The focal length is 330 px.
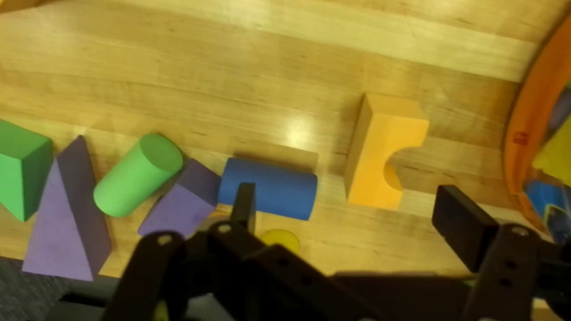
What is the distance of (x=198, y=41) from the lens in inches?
9.16

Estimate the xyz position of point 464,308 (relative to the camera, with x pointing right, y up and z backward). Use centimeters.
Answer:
(4.0, -3.3, -7.3)

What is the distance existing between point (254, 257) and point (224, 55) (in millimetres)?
182

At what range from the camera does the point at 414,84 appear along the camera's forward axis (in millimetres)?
237

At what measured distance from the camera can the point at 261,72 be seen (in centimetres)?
24.1

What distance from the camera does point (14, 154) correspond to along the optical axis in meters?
0.26

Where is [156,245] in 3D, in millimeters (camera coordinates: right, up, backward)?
(-40, -26, -101)

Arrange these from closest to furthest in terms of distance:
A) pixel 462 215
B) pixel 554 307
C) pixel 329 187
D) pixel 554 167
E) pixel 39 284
pixel 554 307 < pixel 462 215 < pixel 554 167 < pixel 329 187 < pixel 39 284

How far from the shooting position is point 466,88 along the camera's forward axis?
23.6 centimetres

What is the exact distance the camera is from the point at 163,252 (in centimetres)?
9.9

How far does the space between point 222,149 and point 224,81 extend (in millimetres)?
59

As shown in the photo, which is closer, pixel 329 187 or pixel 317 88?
pixel 317 88

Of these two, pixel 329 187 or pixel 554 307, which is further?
pixel 329 187

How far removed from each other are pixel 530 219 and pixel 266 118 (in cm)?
22.9

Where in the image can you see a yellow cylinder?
[282,239]

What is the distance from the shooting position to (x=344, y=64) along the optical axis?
234 millimetres

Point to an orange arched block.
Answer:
[373,156]

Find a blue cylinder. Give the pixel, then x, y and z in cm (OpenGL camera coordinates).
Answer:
[267, 190], at (-1.4, -2.2, -24.9)

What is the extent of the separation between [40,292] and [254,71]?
243.8cm

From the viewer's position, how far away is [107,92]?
0.26 metres
